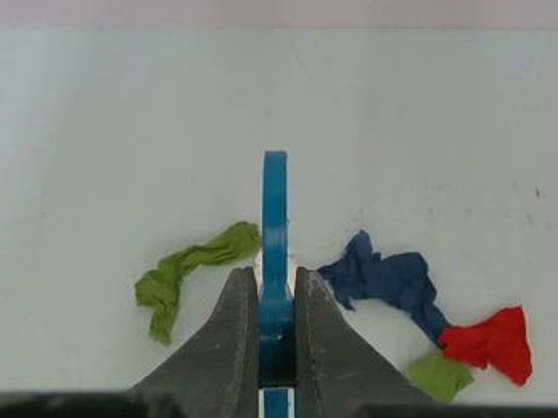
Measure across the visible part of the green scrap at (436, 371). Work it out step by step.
Actual size ≈ 3.9 cm
Edge pixels: (418, 360), (461, 388)
Size in pixels = sqrt((461 - 418)^2 + (388 - 360)^2) = 51 px
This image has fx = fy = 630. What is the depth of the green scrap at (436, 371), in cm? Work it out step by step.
Distance = focal length * actual size / size in pixels = 630 * 3.9 / 51 = 48.2 cm
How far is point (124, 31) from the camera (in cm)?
78.1
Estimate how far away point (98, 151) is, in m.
0.672
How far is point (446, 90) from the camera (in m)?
0.683
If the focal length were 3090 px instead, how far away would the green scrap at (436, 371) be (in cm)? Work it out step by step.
Distance = focal length * actual size / size in pixels = 3090 * 3.9 / 51 = 236.3 cm
